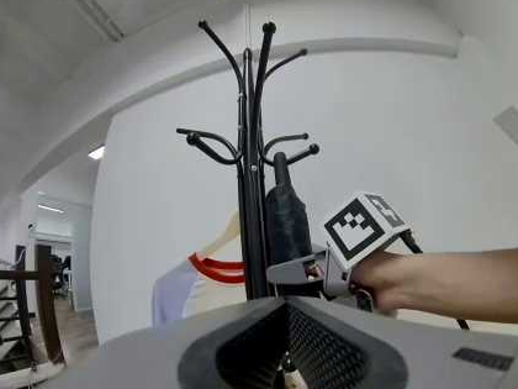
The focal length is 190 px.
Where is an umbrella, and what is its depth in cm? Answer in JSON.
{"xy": [286, 217], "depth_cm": 29.3}
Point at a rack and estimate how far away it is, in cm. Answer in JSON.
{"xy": [252, 131], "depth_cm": 35.7}
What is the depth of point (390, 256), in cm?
19.8
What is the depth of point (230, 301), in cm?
34.0
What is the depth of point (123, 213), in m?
0.777
